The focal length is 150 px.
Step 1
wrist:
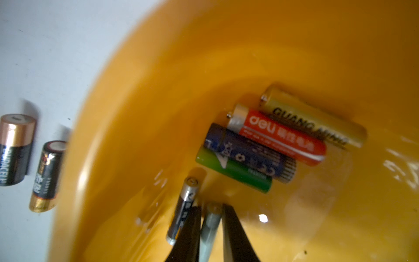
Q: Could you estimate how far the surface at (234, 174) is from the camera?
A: approximately 3.2 inches
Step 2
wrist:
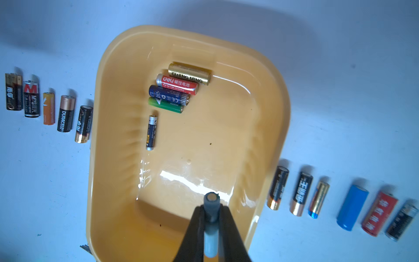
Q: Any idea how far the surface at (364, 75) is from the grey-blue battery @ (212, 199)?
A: approximately 7.7 inches
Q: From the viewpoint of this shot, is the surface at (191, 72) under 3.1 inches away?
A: no
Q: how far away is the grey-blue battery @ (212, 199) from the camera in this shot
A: approximately 3.5 inches
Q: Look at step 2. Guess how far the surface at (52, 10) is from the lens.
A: approximately 7.5 inches
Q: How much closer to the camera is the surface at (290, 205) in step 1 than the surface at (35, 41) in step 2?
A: 4.5 inches
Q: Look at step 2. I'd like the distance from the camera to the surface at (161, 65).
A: approximately 6.8 inches
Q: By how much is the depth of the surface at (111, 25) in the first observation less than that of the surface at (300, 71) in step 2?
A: 3.2 inches
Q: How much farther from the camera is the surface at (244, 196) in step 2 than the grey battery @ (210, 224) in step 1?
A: 3.0 inches
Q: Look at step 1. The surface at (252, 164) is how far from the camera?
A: approximately 3.1 inches
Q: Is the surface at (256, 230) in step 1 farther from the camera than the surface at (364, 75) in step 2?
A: no
